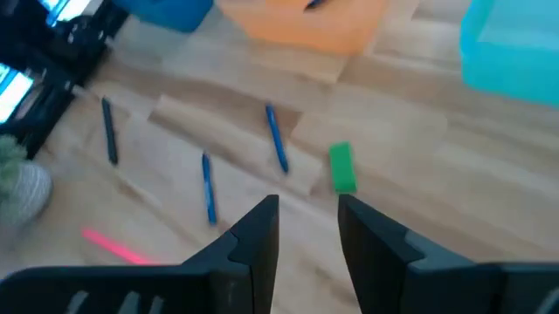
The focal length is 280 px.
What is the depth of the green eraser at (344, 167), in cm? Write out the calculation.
Actual size ≈ 2.2 cm
Endpoints: (330, 169), (353, 167)
Size in the image = sqrt((353 - 330)^2 + (169 - 167)^2) = 23 px
Distance from the camera = focal length * actual size / size in the image = 280 * 2.2 / 23 = 26.8 cm
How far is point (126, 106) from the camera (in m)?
0.448
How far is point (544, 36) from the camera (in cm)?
24.2
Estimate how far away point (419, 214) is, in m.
0.233
